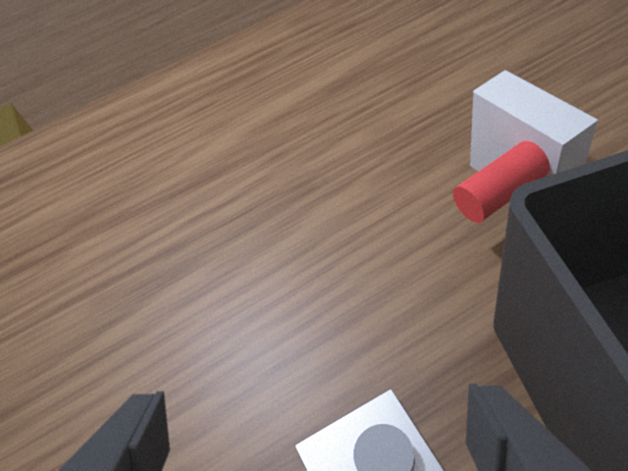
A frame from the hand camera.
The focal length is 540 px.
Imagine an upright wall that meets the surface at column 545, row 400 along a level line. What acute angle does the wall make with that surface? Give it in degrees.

0°

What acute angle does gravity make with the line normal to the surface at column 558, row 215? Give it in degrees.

90°

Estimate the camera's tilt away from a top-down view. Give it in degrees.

39°

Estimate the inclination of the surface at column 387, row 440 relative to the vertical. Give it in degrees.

90°

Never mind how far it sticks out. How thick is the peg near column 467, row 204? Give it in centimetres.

3 centimeters

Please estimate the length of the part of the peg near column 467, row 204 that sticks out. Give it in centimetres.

6 centimeters

